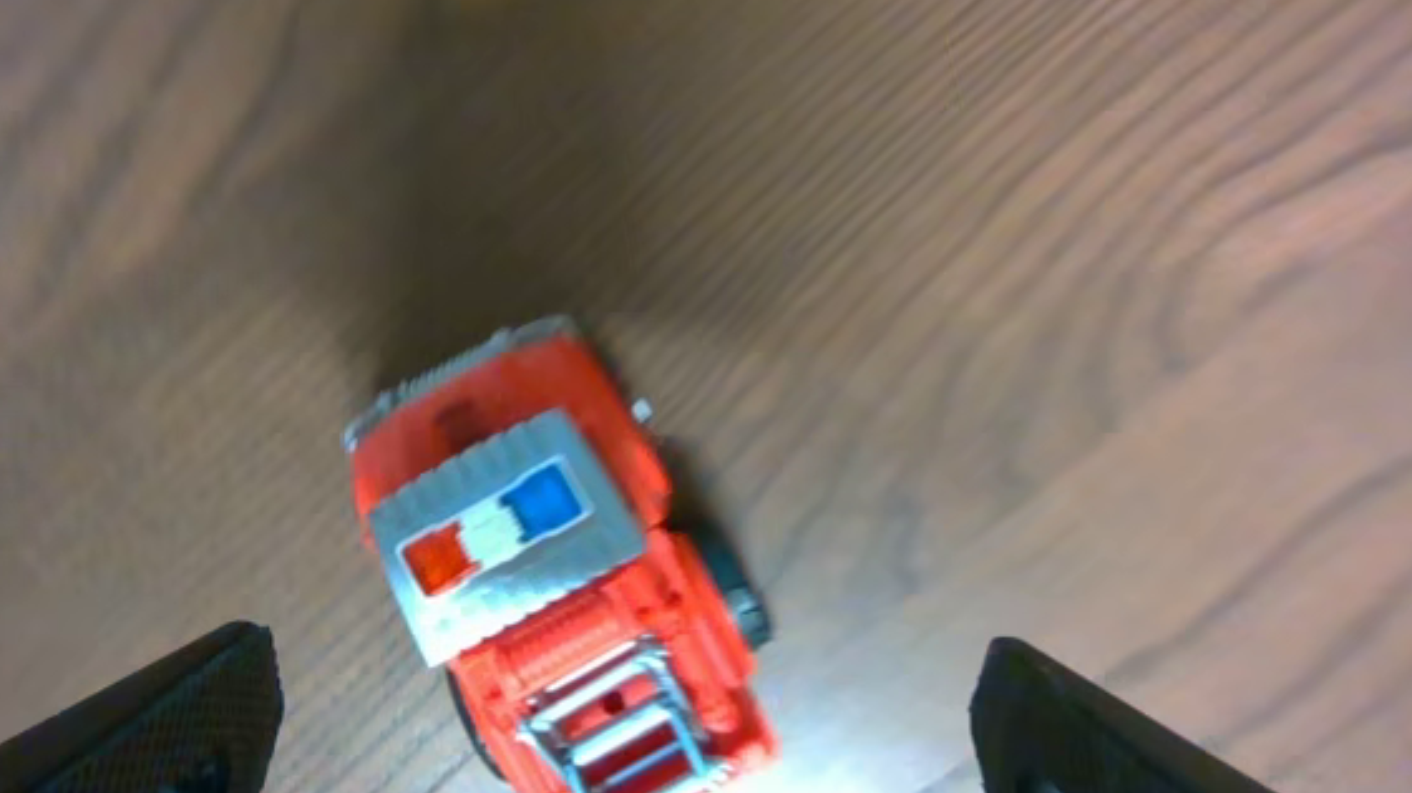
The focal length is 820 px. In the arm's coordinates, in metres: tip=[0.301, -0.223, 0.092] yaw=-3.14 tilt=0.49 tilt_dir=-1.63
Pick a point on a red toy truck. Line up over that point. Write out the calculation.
Red toy truck: pixel (580, 605)
Going straight down, the gripper lands at: (606, 622)
Error right in the image ≈ -0.004 m
Error up in the image ≈ 0.003 m
Image right, in the arm's axes = (cos(yaw), sin(yaw)) = (cos(-3.14), sin(-3.14)) = (-1.000, -0.002)
Image up, in the arm's axes = (-sin(yaw), cos(yaw)) = (0.002, -1.000)
Move = error right × image right + error up × image up = -0.004 × (-1.000, -0.002) + 0.003 × (0.002, -1.000) = (0.004, -0.003) m
Target = tip + move = (0.301, -0.223) + (0.004, -0.003) = (0.305, -0.226) m
Distance to move = √(0.004² + (-0.003)²) = 0.005 m
Lined up to begin with (within 0.02 m)? 0.005 < 0.02, so yes
